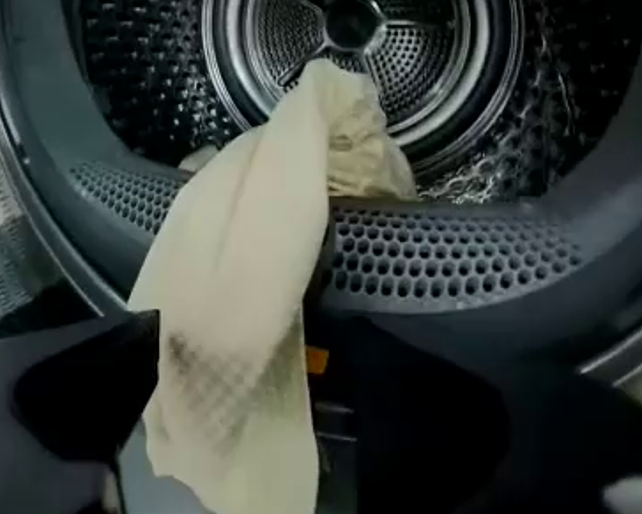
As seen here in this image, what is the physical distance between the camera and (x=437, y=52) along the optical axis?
357mm

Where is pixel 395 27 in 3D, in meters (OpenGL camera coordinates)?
(0.146, 0.363, -0.344)

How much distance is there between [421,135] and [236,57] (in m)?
0.373

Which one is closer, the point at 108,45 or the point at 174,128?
the point at 108,45

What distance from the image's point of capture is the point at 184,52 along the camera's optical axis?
0.320m

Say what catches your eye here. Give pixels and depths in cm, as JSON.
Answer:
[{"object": "drum", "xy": [358, 7], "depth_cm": 33.2}]

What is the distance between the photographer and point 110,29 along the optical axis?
7.17 inches

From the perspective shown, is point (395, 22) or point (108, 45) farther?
point (395, 22)

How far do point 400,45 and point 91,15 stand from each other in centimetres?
46.5

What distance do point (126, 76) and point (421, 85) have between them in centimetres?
46.5

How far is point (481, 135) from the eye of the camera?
41.1cm

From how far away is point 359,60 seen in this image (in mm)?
387

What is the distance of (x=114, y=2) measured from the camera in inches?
6.50

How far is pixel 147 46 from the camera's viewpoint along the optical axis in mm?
247

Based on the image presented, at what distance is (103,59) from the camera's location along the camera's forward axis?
19.2 cm

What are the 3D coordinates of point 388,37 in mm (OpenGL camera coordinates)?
(133, 351, -357)

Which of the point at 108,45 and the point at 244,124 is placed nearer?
the point at 108,45

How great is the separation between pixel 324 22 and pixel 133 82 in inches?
13.25
